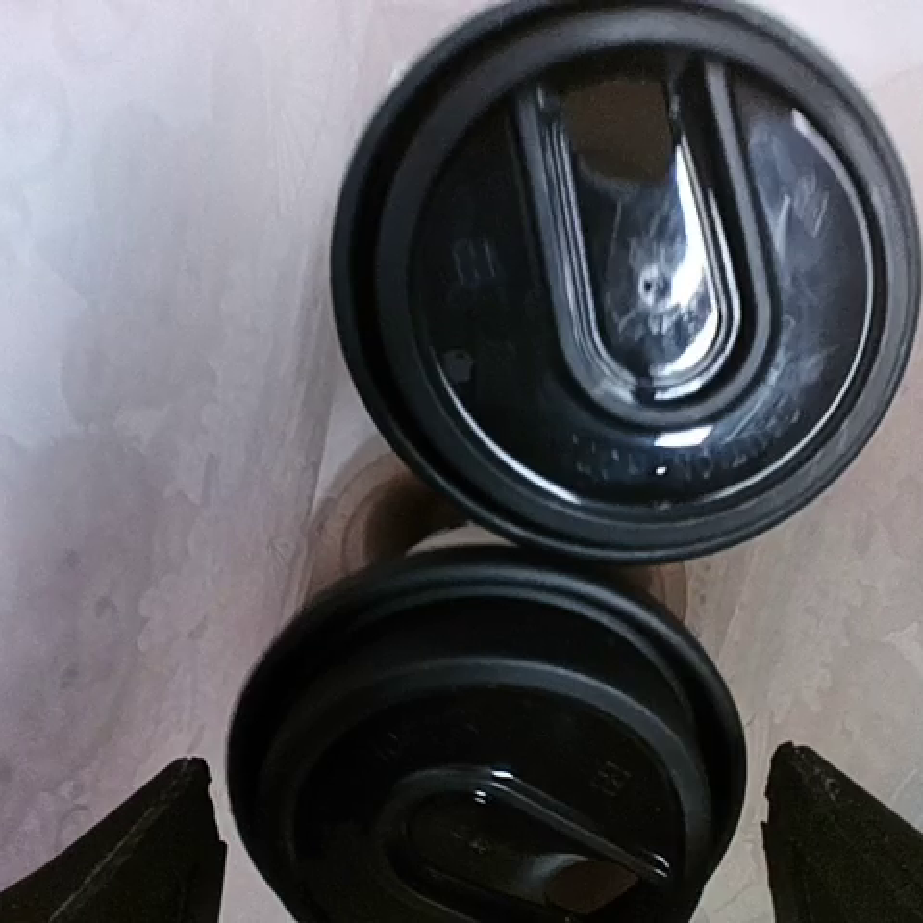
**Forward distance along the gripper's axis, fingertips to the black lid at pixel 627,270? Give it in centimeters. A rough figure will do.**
Roughly 3 cm.

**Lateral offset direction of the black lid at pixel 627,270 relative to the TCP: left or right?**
From what I can see, right.

